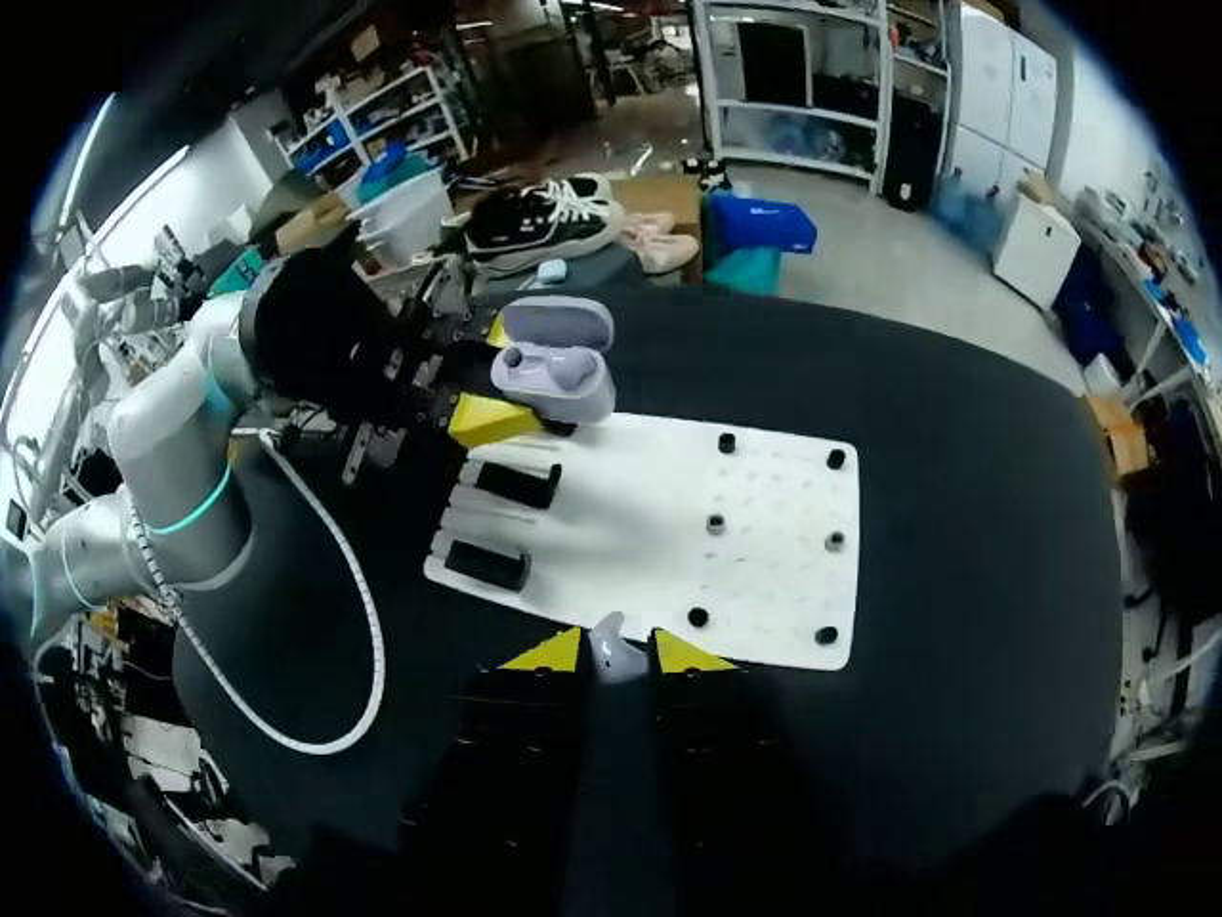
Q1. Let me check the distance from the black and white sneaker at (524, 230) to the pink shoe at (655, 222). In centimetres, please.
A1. 38.7 cm

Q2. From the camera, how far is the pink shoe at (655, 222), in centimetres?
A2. 82.1 cm

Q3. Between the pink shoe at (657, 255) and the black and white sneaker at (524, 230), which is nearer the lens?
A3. The black and white sneaker

